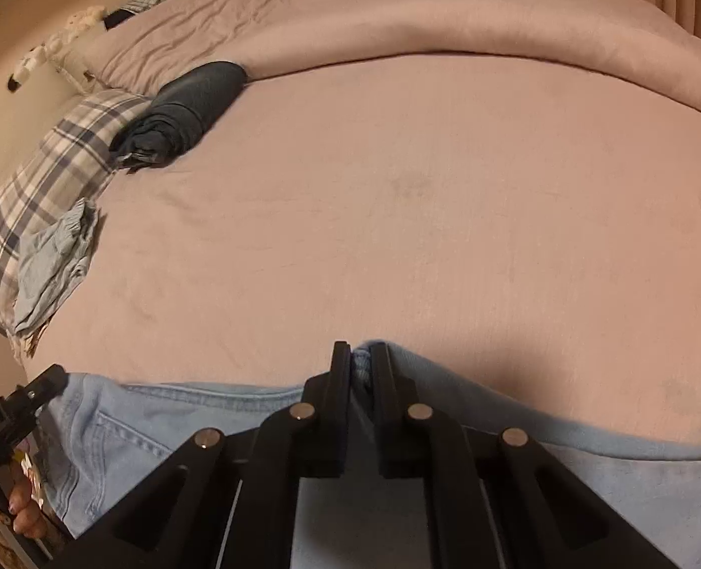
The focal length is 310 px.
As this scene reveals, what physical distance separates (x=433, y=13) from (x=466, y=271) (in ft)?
1.369

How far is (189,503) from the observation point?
46 millimetres

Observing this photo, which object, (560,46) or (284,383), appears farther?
(560,46)

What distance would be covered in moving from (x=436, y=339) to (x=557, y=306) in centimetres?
7.5

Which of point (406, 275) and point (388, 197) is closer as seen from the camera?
point (406, 275)

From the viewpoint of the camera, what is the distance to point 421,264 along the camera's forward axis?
188 millimetres

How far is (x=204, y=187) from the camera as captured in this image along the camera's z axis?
31.5cm

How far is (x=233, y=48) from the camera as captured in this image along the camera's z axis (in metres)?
0.448

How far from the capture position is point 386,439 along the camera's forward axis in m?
0.073

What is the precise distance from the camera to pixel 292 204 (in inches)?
9.92

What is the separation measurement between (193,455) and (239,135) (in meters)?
0.404

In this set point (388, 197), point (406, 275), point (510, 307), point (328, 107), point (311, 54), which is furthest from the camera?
point (311, 54)

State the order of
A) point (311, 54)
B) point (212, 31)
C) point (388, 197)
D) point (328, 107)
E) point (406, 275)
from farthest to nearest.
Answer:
point (212, 31) > point (311, 54) > point (328, 107) > point (388, 197) > point (406, 275)

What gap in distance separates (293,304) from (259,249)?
0.064 m

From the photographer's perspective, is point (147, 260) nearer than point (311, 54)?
Yes

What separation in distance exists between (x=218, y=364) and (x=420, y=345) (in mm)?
132

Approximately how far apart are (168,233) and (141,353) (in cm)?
13.8

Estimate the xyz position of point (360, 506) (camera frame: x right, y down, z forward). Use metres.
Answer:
(0.004, 0.119, 0.132)

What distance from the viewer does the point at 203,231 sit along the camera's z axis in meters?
0.271

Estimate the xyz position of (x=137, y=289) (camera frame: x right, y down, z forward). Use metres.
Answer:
(-0.217, 0.007, 0.259)

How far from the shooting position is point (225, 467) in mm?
63

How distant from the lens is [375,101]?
0.313 metres

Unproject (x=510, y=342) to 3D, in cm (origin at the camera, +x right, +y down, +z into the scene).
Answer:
(8.6, 3.2, 14.8)
